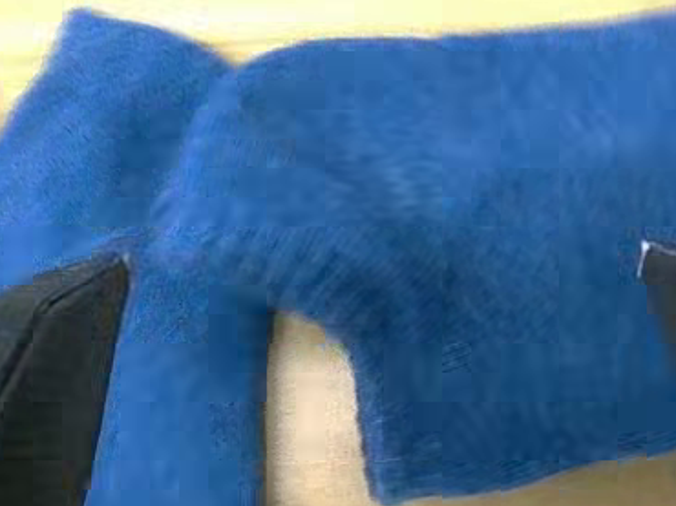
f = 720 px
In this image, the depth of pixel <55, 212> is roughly 15.5 cm.
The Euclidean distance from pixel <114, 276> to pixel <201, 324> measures 5.2 cm.
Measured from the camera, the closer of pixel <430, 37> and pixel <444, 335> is pixel <444, 335>.
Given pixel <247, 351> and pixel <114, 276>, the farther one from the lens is pixel <247, 351>.
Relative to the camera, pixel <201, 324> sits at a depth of 14.6 cm.
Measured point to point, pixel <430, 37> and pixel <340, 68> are 2.1 cm apart.
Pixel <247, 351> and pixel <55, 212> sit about 5.3 cm from each other.
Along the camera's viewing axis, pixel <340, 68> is 14.9 cm out.
